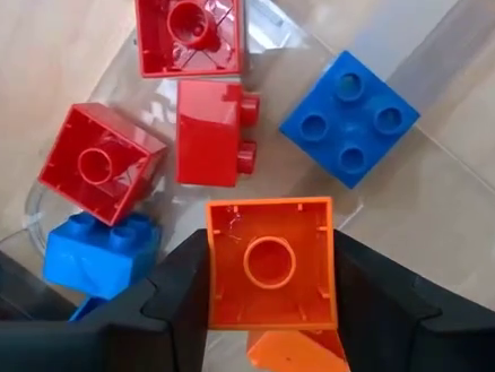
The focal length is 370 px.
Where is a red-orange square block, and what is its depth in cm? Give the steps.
Location: (269, 233)
Opposite edges: (270, 199), (273, 328)
Span in pixels = sqrt((273 - 270)^2 + (328 - 199)^2) = 129 px
Physical span ≈ 3.1 cm
Distance = focal length * physical span / span in pixels = 370 * 3.1 / 129 = 8.9 cm
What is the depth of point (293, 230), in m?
0.093
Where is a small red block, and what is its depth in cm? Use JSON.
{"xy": [106, 154], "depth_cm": 12.2}
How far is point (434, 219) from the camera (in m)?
0.142
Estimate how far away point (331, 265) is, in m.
0.088
